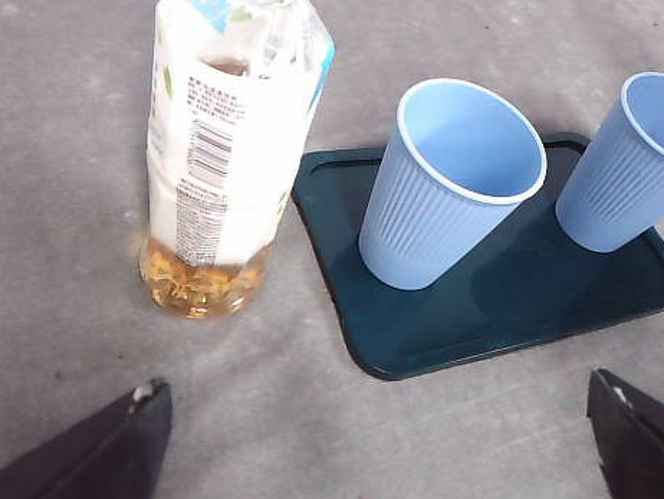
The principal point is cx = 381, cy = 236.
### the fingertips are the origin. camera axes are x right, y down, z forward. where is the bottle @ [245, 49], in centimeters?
(-4.8, -9.4, 10.0)

